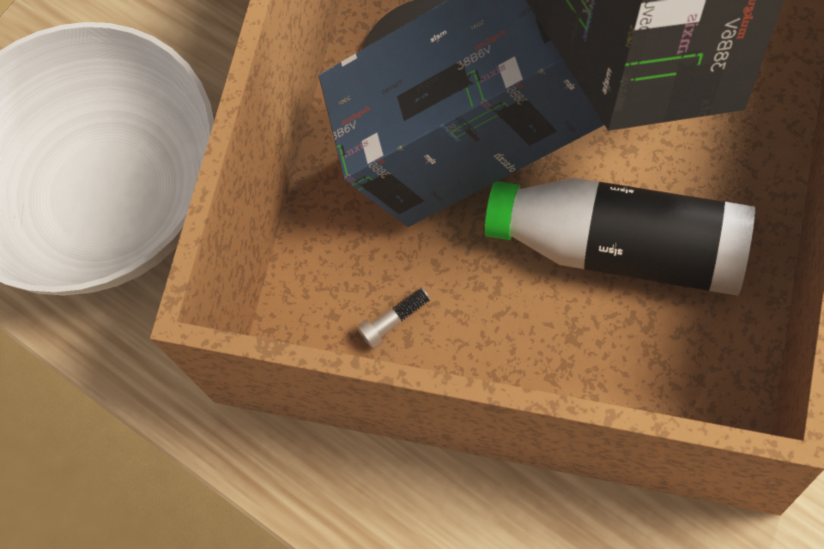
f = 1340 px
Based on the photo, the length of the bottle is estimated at 13.4 centimetres.
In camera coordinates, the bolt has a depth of 70.8 centimetres.
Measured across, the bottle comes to 4.6 centimetres.
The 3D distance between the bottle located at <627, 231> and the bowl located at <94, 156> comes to 31.2 centimetres.
